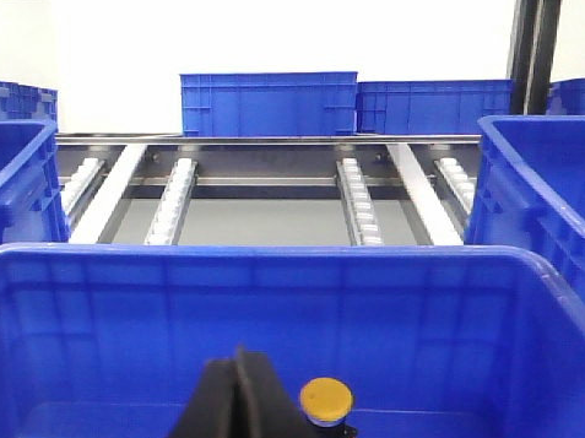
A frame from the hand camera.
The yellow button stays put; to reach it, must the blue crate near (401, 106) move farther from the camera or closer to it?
closer
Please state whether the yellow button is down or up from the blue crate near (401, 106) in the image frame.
down
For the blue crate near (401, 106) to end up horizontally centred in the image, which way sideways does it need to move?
left
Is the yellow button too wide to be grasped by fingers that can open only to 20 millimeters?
yes
